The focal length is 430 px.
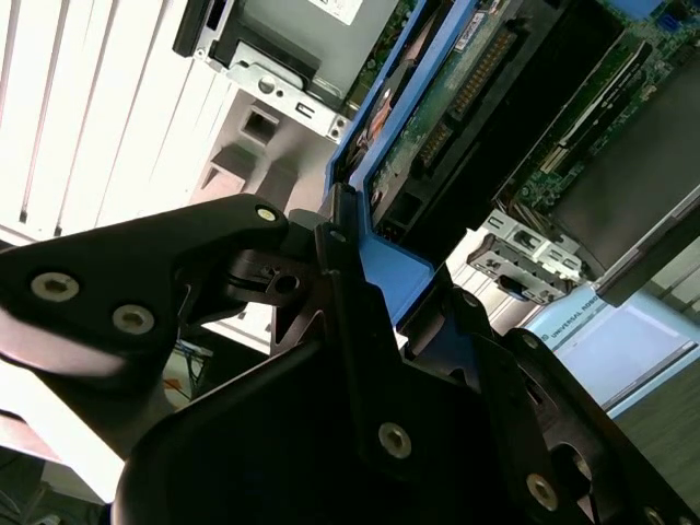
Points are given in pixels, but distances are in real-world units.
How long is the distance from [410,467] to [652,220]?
1.080 feet

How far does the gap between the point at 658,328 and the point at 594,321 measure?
8.7 centimetres

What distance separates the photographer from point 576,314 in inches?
19.58

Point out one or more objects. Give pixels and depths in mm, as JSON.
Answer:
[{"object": "blue rail", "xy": [406, 286], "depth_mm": 135}]

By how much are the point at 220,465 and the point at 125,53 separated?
0.461 meters

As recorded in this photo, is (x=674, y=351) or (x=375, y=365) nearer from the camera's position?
(x=375, y=365)

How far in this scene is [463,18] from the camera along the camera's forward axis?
13.5cm

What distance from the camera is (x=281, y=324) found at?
0.364ft

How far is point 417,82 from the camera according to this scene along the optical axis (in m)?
0.150

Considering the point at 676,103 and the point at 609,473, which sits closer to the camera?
the point at 609,473

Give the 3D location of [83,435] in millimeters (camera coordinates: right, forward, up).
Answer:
(-40, 64, -26)

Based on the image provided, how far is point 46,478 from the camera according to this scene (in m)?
1.941

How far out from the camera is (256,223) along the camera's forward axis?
10.5 cm

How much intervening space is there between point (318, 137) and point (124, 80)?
19.8cm

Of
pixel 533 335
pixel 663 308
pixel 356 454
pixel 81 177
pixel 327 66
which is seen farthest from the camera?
pixel 663 308

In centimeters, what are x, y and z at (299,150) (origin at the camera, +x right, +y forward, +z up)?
(-5.2, 44.5, 11.3)

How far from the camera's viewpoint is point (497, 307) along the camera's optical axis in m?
0.549

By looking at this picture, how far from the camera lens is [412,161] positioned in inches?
5.13
